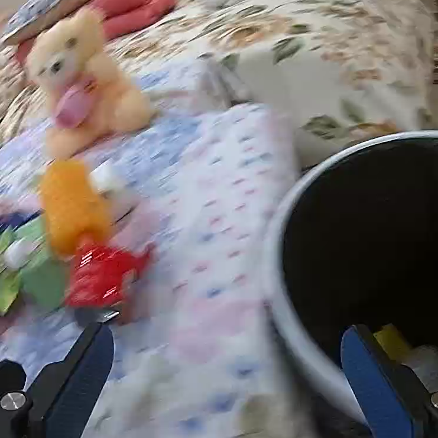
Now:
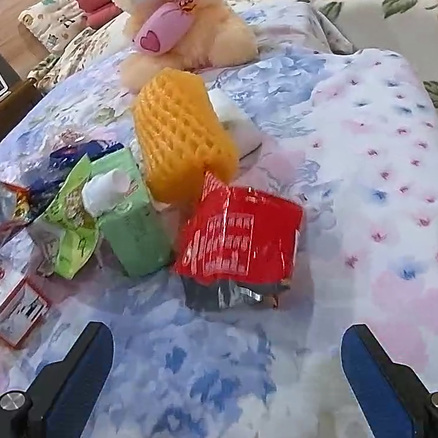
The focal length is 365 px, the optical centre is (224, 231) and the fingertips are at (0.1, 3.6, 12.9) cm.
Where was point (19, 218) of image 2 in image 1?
out of view
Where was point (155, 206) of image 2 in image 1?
[62, 259]
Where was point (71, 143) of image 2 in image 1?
[3, 215]
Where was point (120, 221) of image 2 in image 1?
[32, 273]
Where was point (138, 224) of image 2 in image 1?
[43, 274]
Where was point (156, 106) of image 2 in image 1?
[48, 191]
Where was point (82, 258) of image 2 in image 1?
[11, 299]
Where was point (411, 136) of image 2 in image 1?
[245, 185]
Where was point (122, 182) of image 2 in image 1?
[30, 246]
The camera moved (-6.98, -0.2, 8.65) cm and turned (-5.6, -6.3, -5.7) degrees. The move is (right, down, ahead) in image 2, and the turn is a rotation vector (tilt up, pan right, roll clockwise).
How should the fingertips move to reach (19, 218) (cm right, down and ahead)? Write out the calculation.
In image 1: out of view, so can't triangulate
Estimated depth ≈ 23.2 cm
Right of the camera ≈ -14.7 cm
Down from the camera ≈ -0.9 cm
From the fingertips = (right, down, depth) - fingertips = (-14.7, -0.9, 23.2) - (0.1, 3.6, 12.9) = (-14.8, -4.5, 10.3) cm
Is that point where the fingertips would close? no
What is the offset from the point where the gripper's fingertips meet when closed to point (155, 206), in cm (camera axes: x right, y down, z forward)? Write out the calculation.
In image 1: (62, 259)
Lens distortion: too large to triangulate
Estimated depth ≈ 20.2 cm
Right of the camera = (x - centre x) · depth / focal length = (155 - 224) · 20.2 / 365 = -3.8 cm
Down from the camera = (y - centre y) · depth / focal length = (206 - 231) · 20.2 / 365 = -1.4 cm
From the fingertips = (right, down, depth) - fingertips = (-3.8, -1.4, 20.2) - (0.1, 3.6, 12.9) = (-3.9, -5.0, 7.3) cm
Is that point where the fingertips would close? no
